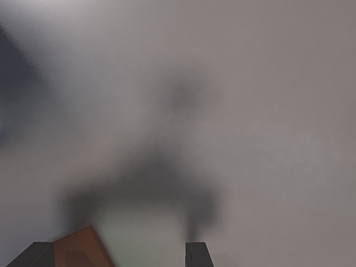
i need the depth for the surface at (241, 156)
15.7 centimeters.
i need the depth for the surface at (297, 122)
15.4 centimeters.
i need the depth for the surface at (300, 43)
15.0 centimeters.
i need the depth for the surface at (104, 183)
16.0 centimeters.
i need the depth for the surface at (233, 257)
16.4 centimeters.
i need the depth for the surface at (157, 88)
15.3 centimeters.
